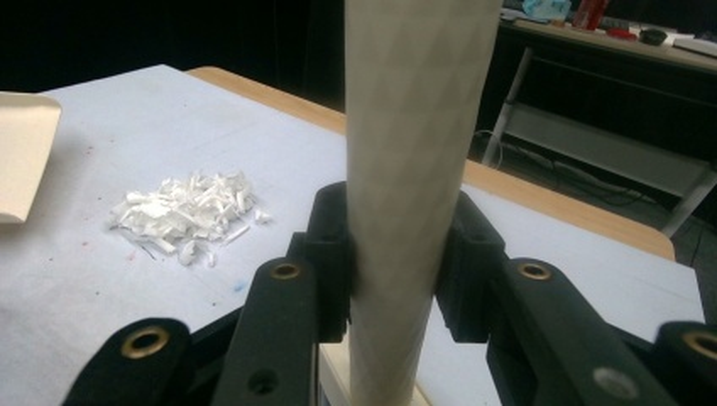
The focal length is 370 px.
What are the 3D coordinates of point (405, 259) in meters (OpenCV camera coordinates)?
(0.011, 0.012, 0.082)

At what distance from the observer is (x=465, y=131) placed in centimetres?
6.8

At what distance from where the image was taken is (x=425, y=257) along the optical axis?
0.271 feet

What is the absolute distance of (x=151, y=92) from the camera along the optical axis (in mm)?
554

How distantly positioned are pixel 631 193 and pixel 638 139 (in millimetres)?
425

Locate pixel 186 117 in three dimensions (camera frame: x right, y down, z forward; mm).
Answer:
(-233, -118, 501)

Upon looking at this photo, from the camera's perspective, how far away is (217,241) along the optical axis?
1.062 ft

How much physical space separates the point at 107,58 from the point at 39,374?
49.55 inches

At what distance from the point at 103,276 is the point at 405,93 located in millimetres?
306

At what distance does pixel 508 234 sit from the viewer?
1.220 feet

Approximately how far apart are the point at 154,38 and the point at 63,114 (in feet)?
3.195

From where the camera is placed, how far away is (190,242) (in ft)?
1.032

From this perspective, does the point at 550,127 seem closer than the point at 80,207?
No

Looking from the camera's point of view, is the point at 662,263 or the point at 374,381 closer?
the point at 374,381

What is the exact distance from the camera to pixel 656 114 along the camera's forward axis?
1.317 m

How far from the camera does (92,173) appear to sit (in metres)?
0.377

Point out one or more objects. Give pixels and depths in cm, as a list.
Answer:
- shreds (185, 210): 33.4 cm

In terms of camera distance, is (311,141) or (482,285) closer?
(482,285)
